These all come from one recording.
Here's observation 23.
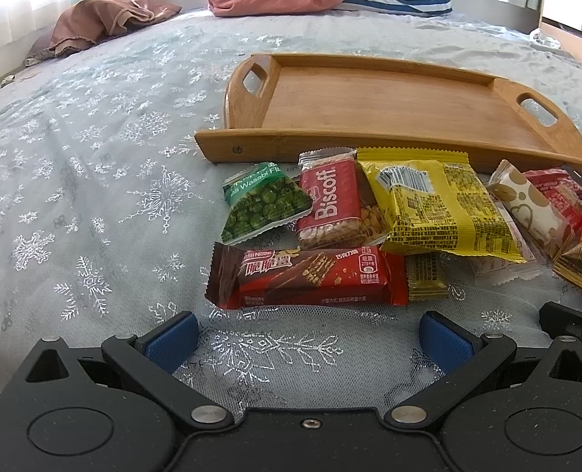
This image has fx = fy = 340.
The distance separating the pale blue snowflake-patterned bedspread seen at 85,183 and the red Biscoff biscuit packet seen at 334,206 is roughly 196 millimetres.
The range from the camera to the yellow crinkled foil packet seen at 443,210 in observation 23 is 154 millimetres.
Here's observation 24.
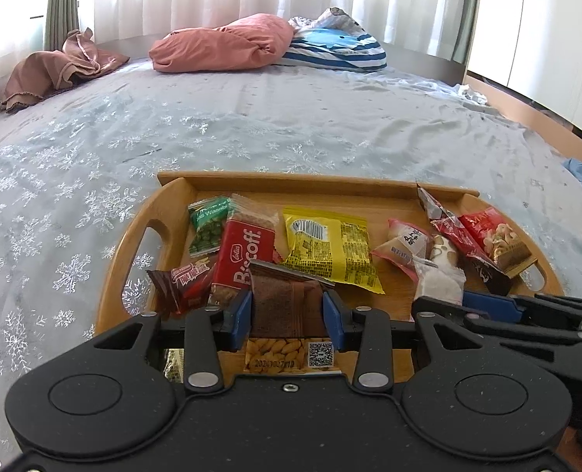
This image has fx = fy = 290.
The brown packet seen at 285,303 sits 148 millimetres from the camera.
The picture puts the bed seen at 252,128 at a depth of 417 millimetres.
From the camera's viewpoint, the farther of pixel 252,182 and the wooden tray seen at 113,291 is pixel 252,182.
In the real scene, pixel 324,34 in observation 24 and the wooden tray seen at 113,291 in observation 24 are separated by 1256 millimetres, point to point.
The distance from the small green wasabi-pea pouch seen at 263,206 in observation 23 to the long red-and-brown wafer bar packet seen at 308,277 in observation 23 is 51 millimetres.
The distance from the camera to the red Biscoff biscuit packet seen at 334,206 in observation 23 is 175 millimetres.
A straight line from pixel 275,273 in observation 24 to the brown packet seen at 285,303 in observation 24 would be 18 millimetres long.
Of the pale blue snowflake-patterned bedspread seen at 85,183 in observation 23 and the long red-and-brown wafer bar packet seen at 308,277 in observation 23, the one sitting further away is the pale blue snowflake-patterned bedspread.
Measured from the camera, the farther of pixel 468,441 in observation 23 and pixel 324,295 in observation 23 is pixel 324,295 in observation 23.
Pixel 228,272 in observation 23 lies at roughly 155 millimetres from the camera.
